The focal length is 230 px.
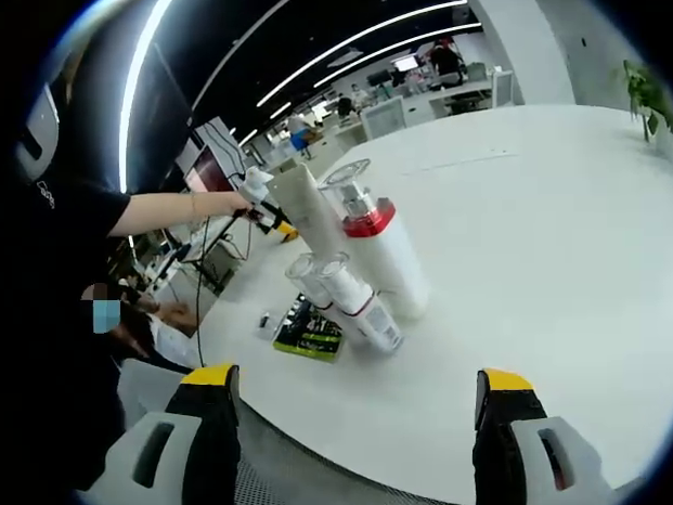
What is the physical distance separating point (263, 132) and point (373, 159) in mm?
5050

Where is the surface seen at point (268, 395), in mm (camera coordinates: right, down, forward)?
(-92, 184, 248)

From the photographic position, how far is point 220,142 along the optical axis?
13.434 ft

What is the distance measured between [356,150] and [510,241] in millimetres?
972

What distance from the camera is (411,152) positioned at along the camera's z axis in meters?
0.650

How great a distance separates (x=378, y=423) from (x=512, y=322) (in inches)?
6.19

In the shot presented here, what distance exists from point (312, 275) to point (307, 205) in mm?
57

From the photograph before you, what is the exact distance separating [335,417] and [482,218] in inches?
12.72

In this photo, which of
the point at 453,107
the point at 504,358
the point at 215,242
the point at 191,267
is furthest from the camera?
the point at 453,107

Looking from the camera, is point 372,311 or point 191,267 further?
point 191,267

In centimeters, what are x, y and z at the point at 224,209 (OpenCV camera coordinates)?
(-27.8, -10.9, 51.6)

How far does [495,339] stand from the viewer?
0.162 meters

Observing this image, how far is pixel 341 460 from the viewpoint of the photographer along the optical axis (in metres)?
0.145

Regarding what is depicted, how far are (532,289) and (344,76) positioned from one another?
5940 millimetres

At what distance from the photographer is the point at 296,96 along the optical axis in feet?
14.648

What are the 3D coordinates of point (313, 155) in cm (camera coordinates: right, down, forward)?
(-29.8, -123.8, 272.9)

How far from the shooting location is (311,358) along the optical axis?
263 mm

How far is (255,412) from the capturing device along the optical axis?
24.4 cm

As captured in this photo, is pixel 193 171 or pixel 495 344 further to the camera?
pixel 193 171

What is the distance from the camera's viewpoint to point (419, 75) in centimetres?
333.5

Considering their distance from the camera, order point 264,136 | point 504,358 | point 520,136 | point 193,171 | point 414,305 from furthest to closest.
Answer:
point 264,136
point 193,171
point 520,136
point 414,305
point 504,358

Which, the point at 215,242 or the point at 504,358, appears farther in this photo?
the point at 215,242

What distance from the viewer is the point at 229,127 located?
431.3cm
